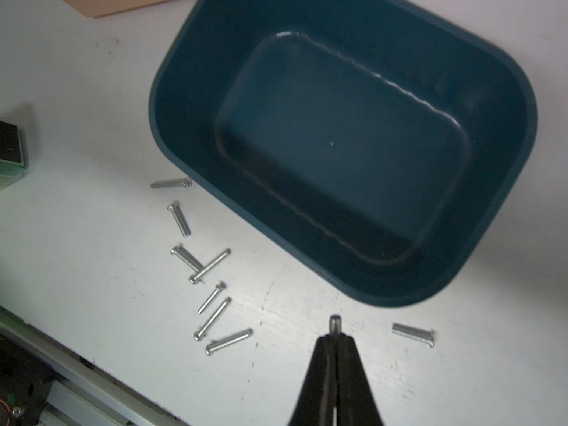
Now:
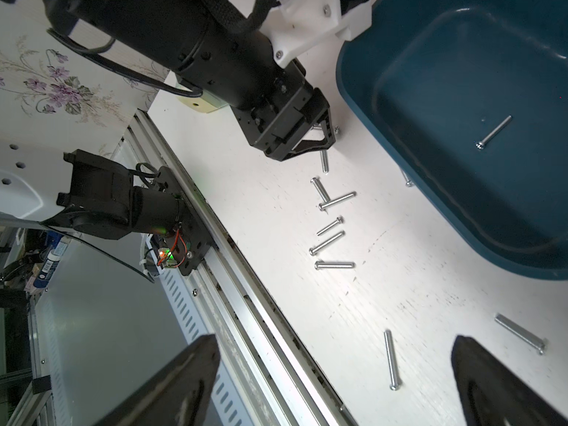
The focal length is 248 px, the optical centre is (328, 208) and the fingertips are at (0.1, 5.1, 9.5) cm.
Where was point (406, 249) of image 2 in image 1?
[299, 293]
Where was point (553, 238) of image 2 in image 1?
[414, 240]
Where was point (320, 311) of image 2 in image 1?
[229, 397]
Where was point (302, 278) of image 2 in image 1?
[196, 370]
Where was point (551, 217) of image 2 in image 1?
[407, 222]
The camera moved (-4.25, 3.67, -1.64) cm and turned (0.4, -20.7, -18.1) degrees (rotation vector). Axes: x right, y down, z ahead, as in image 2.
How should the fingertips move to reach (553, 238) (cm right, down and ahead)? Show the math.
Same point in image 1: (414, 240)
Lens distortion: small
Without the rotation = (414, 240) rotated by (-0.4, 20.7, 18.1) degrees = (514, 296)
Disparity in y = 296 - 238 = 58 px
Pixels from centre = 296 - 208 = 88 px
Depth = (focal length · move down - pixels from centre · move ahead) / disparity = (248 · 3.67 - 88 · (-1.64)) / 58 = (910.16 - (-144.32)) / 58 = 1054.48 / 58 = 18.2 cm
Right of the camera ≈ 16.5 cm
Down from the camera ≈ 2.0 cm
From the fingertips = (right, down, depth) - fingertips = (16.5, 2.0, 18.2) - (0.1, 5.1, 9.5) = (16.4, -3.1, 8.7) cm
Between the fingers? no
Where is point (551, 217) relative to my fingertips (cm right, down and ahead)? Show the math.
Same point in image 1: (407, 222)
Lens distortion: small
Without the rotation = (407, 222) rotated by (-0.4, 20.7, 18.1) degrees = (511, 272)
Disparity in y = 272 - 217 = 55 px
Pixels from centre = 272 - 208 = 64 px
Depth = (focal length · move down - pixels from centre · move ahead) / disparity = (248 · 3.67 - 64 · (-1.64)) / 55 = (910.16 - (-104.96)) / 55 = 1015.12 / 55 = 18.5 cm
Right of the camera = (x - centre x) · depth / focal length = (551 - 328) · 18.5 / 248 = 16.6 cm
Down from the camera = (y - centre y) · depth / focal length = (217 - 208) · 18.5 / 248 = 0.7 cm
From the fingertips = (right, down, depth) - fingertips = (16.6, 0.7, 18.5) - (0.1, 5.1, 9.5) = (16.5, -4.4, 9.0) cm
Between the fingers? no
